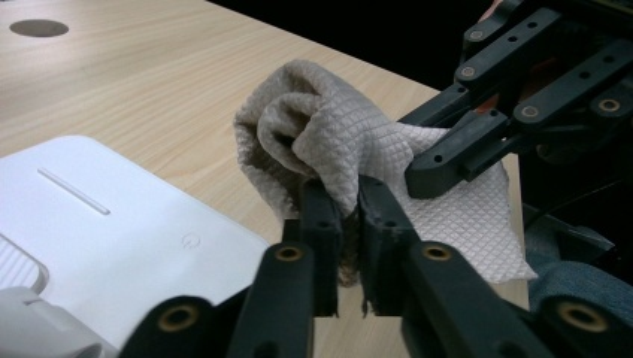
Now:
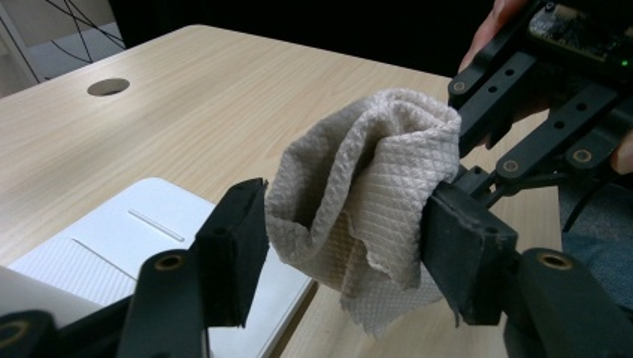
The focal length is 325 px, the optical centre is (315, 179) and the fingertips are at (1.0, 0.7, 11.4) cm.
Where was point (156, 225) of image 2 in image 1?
[73, 192]
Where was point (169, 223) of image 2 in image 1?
[92, 190]
